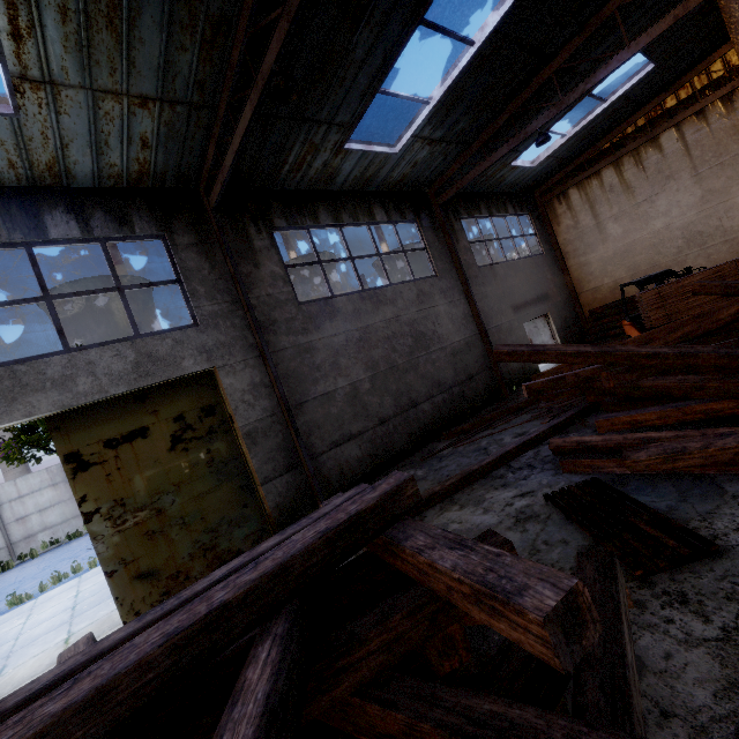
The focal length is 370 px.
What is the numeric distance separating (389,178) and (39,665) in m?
13.7

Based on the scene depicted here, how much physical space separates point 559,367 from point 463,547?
7.75 metres

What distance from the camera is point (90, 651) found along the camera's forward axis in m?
2.00

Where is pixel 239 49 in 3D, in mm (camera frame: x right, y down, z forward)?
(-2012, -4963, 5723)

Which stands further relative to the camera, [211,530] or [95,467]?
[211,530]

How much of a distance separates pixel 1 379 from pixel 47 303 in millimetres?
1460

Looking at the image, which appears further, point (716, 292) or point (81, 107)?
point (716, 292)

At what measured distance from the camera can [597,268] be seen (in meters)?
17.1

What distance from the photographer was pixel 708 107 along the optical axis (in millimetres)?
13141

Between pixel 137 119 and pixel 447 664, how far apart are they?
27.9ft

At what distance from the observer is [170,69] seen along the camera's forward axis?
5.77m

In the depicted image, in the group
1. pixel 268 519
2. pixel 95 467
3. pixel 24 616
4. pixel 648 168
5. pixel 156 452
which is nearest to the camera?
pixel 95 467

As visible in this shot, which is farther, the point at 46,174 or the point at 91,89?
the point at 46,174

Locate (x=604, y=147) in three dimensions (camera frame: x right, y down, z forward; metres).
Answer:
(9.96, -9.42, 15.66)

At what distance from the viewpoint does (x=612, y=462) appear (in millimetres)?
5457

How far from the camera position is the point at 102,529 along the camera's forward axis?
6379 mm

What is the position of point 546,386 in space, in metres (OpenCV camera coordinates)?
(3.30, 0.31, 6.88)

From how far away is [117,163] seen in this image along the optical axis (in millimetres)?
6926

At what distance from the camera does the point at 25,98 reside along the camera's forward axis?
5.32m

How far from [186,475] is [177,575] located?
179cm

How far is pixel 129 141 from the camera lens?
21.7 ft

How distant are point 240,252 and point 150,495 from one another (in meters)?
5.51

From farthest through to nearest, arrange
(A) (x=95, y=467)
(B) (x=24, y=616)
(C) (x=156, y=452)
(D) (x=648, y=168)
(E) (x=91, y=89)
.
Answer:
(D) (x=648, y=168), (B) (x=24, y=616), (C) (x=156, y=452), (A) (x=95, y=467), (E) (x=91, y=89)
